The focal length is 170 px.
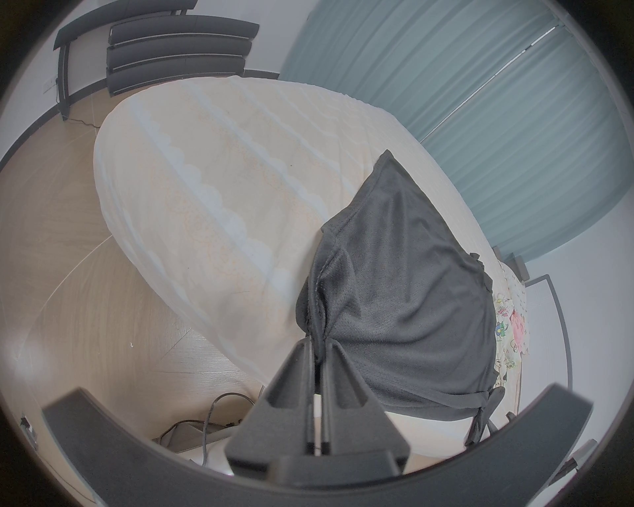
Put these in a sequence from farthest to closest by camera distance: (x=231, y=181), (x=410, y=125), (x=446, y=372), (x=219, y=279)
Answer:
(x=410, y=125) → (x=446, y=372) → (x=231, y=181) → (x=219, y=279)

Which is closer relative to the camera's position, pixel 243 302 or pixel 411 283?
pixel 243 302

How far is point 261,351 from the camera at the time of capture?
10.7cm

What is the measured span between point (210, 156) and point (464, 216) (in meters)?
0.984

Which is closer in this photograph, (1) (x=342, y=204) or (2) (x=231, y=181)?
(2) (x=231, y=181)

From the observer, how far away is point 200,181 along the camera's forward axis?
0.111 metres

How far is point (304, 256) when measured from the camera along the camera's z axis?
132 mm

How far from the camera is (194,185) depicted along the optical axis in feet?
0.353

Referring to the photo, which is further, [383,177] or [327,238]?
[383,177]

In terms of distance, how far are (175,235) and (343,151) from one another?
249 millimetres

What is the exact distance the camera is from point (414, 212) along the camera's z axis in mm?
259

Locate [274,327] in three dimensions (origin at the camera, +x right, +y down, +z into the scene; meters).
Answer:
(-0.028, 0.050, 0.107)

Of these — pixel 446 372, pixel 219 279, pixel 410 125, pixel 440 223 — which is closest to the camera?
pixel 219 279

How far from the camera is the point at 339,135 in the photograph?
10.31 inches

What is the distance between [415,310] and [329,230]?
129 millimetres

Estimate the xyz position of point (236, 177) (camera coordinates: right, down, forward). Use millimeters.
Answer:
(-66, -63, 128)

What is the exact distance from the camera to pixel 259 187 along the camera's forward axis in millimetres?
136

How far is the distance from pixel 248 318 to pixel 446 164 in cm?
179.2

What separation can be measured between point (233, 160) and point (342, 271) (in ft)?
0.440

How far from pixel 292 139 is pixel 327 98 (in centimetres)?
31.1

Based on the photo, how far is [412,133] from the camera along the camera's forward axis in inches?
46.52

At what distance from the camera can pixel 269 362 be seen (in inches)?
4.33

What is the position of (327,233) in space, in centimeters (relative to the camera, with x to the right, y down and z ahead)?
(1.0, -1.7, 14.4)
